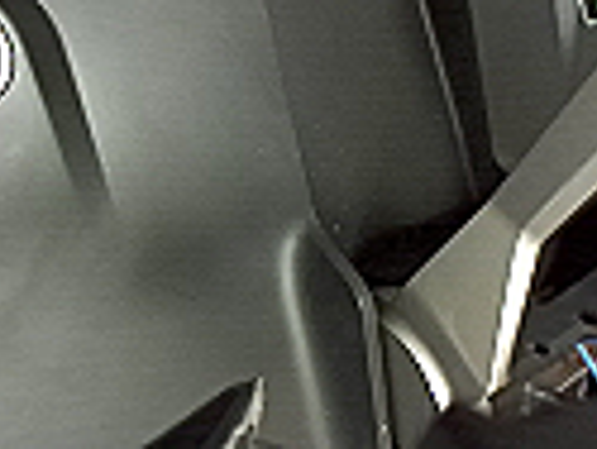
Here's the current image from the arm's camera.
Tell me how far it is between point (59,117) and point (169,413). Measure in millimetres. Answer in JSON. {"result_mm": 179}
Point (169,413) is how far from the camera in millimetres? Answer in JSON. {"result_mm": 256}
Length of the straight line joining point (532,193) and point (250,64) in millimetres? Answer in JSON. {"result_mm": 187}
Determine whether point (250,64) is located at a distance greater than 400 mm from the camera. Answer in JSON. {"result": false}
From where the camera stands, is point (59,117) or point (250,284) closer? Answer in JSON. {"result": "point (59,117)"}
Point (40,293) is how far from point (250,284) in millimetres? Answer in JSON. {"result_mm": 117}
